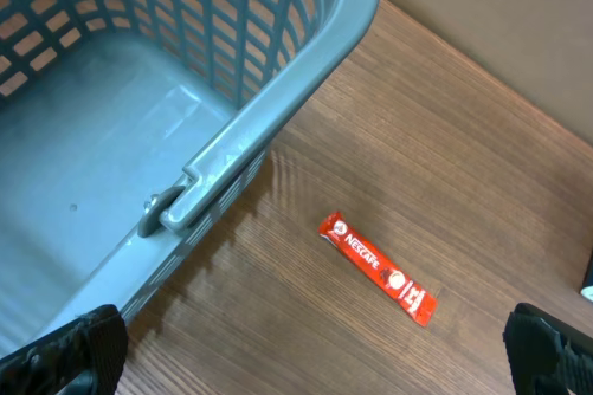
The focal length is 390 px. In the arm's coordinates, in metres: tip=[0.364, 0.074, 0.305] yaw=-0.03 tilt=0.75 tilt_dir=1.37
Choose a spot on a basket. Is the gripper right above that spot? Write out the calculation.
Basket: at (126, 82)
Where the gripper would land: (269, 305)
Offset right in the image: about -0.162 m
Offset up in the image: about 0.224 m
Image right, in the arm's axes = (cos(yaw), sin(yaw)) = (cos(-0.03), sin(-0.03)) = (1.000, -0.030)
Image up, in the arm's axes = (-sin(yaw), cos(yaw)) = (0.030, 1.000)
Move = offset right * image right + offset up * image up = -0.162 * (1.000, -0.030) + 0.224 * (0.030, 1.000) = (-0.155, 0.229) m
New position = tip + move = (0.364, 0.074) + (-0.155, 0.229) = (0.209, 0.303) m
Distance to move = sqrt((-0.155)^2 + 0.229^2) = 0.277 m
Lined up (within 0.02 m)? 0.277 >= 0.02, so no
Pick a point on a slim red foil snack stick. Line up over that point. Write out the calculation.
Slim red foil snack stick: at (416, 300)
Where the gripper would land: (269, 305)
Offset right in the image: about 0.158 m
Offset up in the image: about 0.005 m
Image right, in the arm's axes = (cos(yaw), sin(yaw)) = (cos(-0.03), sin(-0.03)) = (1.000, -0.030)
Image up, in the arm's axes = (-sin(yaw), cos(yaw)) = (0.030, 1.000)
Move = offset right * image right + offset up * image up = 0.158 * (1.000, -0.030) + 0.005 * (0.030, 1.000) = (0.158, 0.000) m
New position = tip + move = (0.364, 0.074) + (0.158, 0.000) = (0.522, 0.074) m
Distance to move = sqrt(0.158^2 + 0.000^2) = 0.158 m
Lined up before moving (within 0.02 m)? 0.158 >= 0.02, so no
